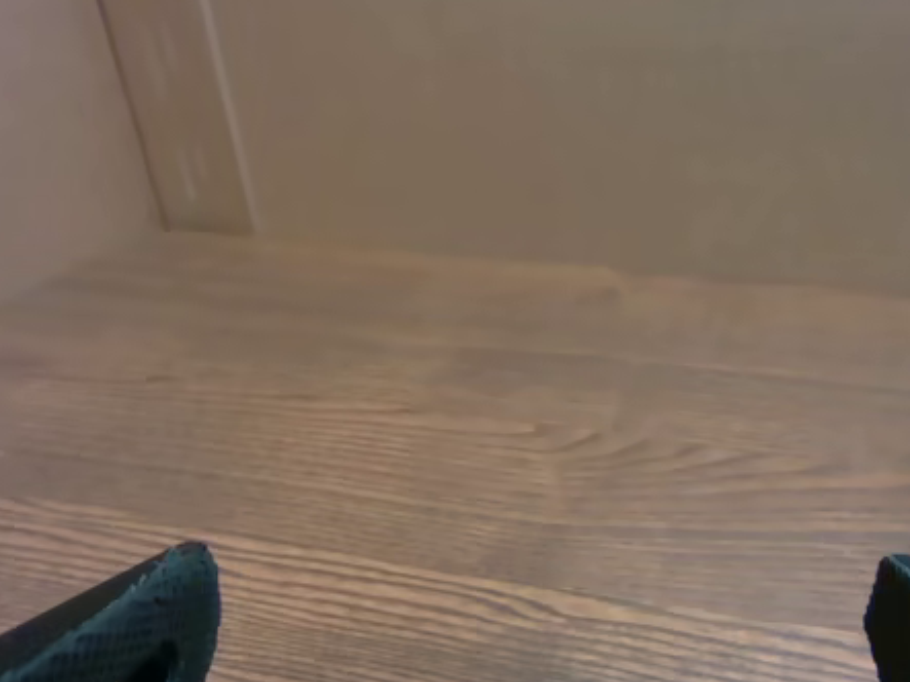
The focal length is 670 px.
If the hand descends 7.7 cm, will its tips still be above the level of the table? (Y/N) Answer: Y
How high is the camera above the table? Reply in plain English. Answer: The camera is at 25.4 cm.
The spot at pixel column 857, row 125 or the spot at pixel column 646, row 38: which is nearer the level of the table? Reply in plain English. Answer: It's the spot at pixel column 857, row 125.
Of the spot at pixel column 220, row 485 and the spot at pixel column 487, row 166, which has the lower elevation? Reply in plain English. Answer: The spot at pixel column 220, row 485 is lower.
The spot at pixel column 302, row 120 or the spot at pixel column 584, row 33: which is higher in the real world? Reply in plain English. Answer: The spot at pixel column 584, row 33 is higher.
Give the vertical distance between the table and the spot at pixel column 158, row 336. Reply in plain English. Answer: It's 0.0 cm up.
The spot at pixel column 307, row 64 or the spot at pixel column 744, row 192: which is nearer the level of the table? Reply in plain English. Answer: It's the spot at pixel column 744, row 192.
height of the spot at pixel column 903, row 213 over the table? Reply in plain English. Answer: Its height is 7.4 cm.
